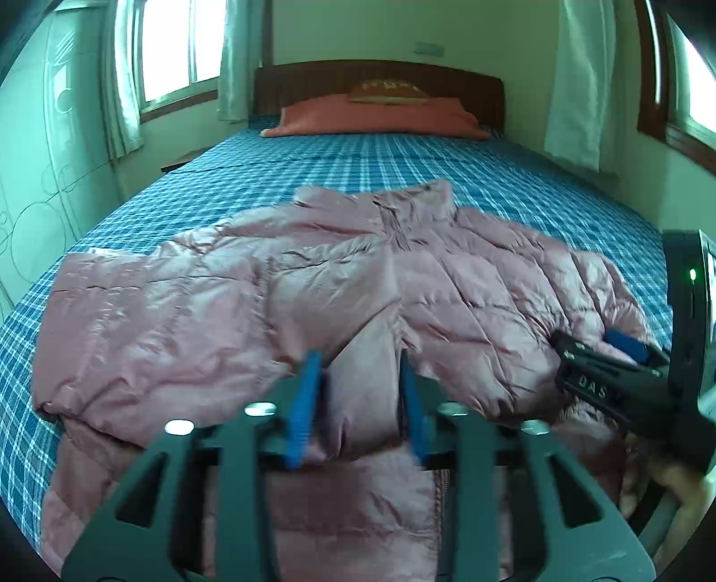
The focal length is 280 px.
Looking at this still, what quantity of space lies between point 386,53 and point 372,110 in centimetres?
65.1

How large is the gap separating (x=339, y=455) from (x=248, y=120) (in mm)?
1786

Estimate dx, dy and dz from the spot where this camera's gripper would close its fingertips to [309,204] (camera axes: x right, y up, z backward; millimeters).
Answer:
(-60, 140, -191)

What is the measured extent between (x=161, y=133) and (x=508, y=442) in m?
2.34

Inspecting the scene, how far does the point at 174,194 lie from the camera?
490 mm

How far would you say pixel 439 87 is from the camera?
1.27m

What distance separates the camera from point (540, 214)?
1.299 ft

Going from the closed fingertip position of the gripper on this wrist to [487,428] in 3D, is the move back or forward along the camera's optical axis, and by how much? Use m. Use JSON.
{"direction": "back", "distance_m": 0.065}

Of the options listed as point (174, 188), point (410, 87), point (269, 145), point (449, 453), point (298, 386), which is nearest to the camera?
point (449, 453)

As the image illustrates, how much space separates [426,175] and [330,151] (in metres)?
0.32

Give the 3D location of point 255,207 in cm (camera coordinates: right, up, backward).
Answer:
(-16.0, 12.9, -39.4)

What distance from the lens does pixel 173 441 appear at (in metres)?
0.05

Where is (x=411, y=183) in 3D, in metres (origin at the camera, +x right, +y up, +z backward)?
(0.093, 0.191, -0.461)

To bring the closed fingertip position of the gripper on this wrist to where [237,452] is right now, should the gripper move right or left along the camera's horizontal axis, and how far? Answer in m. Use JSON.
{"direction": "left", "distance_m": 0.031}

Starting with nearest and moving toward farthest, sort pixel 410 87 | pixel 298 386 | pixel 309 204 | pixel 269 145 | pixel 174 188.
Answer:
pixel 298 386 → pixel 309 204 → pixel 174 188 → pixel 269 145 → pixel 410 87

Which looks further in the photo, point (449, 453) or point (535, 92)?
point (535, 92)

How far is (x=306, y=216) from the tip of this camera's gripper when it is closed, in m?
0.21

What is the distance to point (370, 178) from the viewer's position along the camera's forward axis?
489 millimetres

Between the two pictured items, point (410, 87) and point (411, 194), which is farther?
point (410, 87)

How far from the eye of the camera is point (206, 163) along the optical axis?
2.284 ft

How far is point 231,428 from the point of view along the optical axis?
2.57 inches

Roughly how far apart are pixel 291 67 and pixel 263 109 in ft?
1.07

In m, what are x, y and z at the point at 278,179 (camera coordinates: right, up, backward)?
(-0.158, 0.220, -0.496)

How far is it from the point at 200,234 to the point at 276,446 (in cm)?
31.1

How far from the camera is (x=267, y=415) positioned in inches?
2.84

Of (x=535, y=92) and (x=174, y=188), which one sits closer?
(x=174, y=188)

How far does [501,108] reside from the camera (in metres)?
1.29
